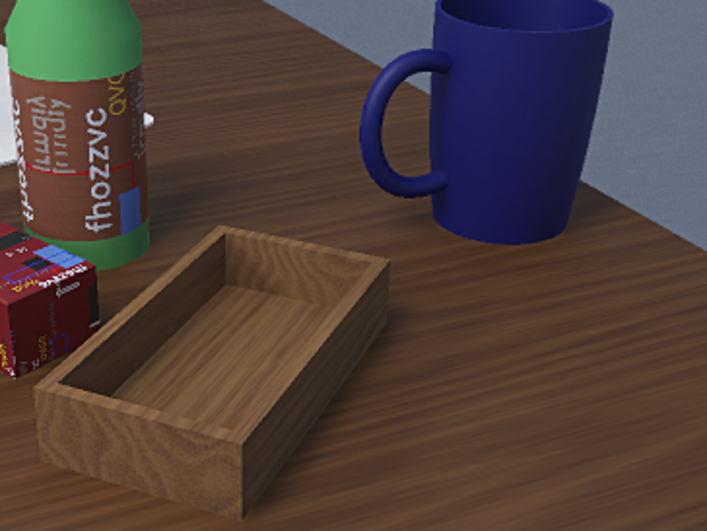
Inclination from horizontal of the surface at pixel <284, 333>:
0°
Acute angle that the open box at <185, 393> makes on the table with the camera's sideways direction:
70°
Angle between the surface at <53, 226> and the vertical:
0°
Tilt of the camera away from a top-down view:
63°
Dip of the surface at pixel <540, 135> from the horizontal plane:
87°
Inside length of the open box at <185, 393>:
12.9 cm
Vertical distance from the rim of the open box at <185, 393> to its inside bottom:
2.4 cm
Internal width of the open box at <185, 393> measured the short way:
6.5 cm
